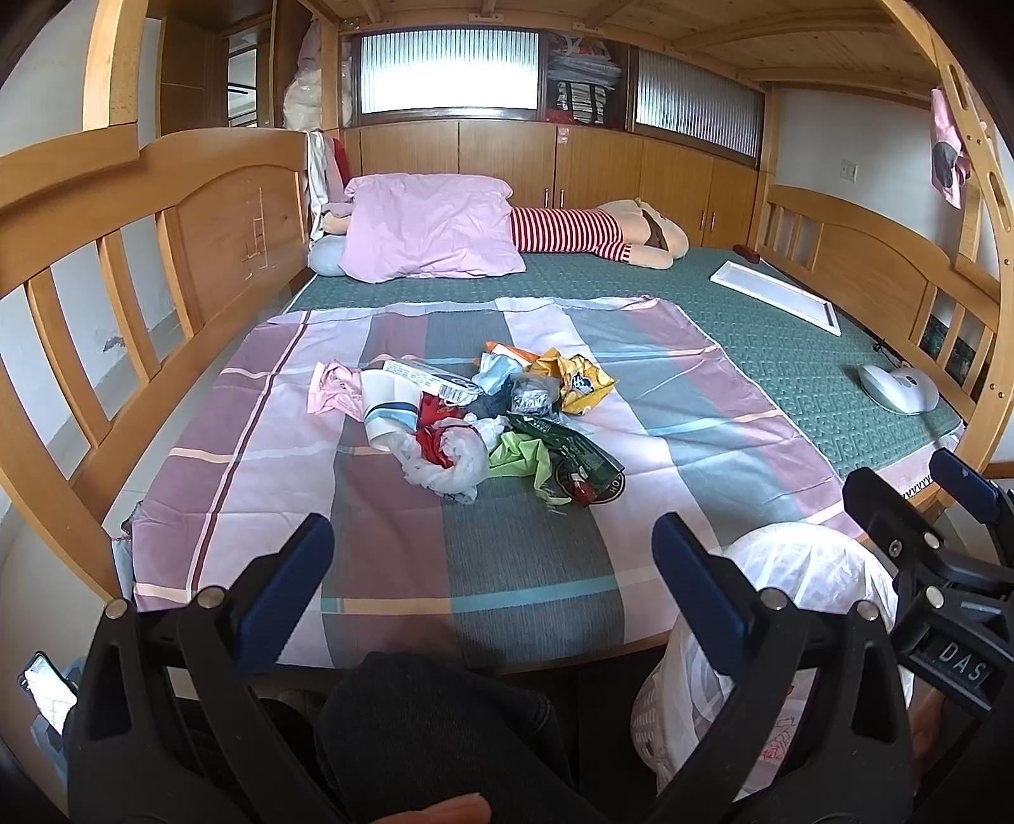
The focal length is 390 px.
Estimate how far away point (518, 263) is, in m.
0.989
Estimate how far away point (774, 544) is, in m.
0.264
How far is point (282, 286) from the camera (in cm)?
86.8
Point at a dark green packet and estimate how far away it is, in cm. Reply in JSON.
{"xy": [593, 470], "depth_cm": 39.2}
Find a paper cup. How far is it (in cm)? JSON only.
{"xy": [392, 399], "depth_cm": 44.5}
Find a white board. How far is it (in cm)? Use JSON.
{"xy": [790, 298], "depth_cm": 102.6}
